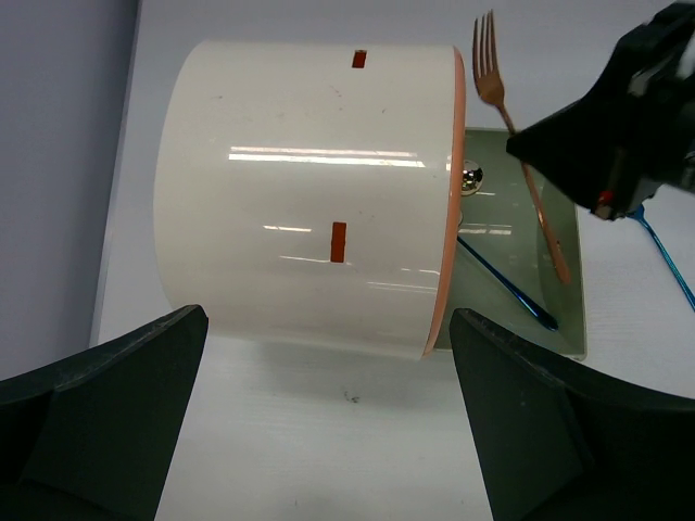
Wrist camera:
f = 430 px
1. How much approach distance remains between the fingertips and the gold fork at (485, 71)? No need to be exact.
213 mm
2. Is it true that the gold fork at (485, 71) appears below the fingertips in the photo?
No
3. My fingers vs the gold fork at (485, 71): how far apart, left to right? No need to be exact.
Right: 104 mm
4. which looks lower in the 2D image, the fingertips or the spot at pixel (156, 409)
The spot at pixel (156, 409)
